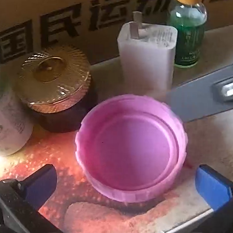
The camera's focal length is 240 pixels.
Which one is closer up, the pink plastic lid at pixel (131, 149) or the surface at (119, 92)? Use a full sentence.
Comparing the pink plastic lid at pixel (131, 149) and the surface at (119, 92), the smaller distance from the camera belongs to the pink plastic lid at pixel (131, 149).
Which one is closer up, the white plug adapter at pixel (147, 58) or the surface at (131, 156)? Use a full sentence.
Comparing the white plug adapter at pixel (147, 58) and the surface at (131, 156), the smaller distance from the camera belongs to the surface at (131, 156).
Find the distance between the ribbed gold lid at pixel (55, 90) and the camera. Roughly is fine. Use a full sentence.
The z-distance from the camera to the ribbed gold lid at pixel (55, 90) is 17 centimeters.
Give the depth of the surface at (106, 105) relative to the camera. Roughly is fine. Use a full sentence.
The depth of the surface at (106, 105) is 17 centimeters.
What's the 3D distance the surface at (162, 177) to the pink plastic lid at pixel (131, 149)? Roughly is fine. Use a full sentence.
As the crow flies, the surface at (162, 177) to the pink plastic lid at pixel (131, 149) is 3 centimeters.
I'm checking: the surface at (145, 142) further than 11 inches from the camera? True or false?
False
